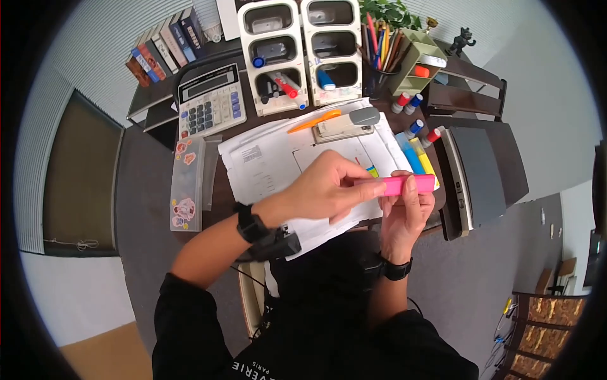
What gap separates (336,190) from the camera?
214 millimetres

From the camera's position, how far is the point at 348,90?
1.160 ft

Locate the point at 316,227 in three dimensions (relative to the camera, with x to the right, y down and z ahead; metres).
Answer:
(0.009, 0.061, 0.321)

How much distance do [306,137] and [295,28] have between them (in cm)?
21.4

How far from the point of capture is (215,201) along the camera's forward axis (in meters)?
0.332

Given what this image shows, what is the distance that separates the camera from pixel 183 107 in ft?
1.158

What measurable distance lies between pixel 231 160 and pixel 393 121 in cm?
34.8

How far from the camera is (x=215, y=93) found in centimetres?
35.7

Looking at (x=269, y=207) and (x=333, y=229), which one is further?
(x=333, y=229)

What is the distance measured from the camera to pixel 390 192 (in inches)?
9.50

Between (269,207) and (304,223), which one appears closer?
(269,207)

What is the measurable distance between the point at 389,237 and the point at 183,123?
461 mm

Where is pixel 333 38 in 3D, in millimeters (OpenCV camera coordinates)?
(51, -344, 344)

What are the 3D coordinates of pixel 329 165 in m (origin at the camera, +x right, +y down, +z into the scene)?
(0.020, -0.028, 0.218)

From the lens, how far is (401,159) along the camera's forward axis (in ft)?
1.200

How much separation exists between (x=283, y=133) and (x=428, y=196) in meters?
0.274

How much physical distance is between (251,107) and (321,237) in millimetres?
299

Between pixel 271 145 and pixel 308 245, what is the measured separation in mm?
191

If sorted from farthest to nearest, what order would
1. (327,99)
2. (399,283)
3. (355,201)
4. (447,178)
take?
(447,178) > (327,99) > (399,283) > (355,201)

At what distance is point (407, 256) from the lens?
10.71 inches

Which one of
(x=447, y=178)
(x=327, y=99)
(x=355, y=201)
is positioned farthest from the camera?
(x=447, y=178)

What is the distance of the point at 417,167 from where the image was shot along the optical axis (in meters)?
0.360

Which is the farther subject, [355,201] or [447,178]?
[447,178]
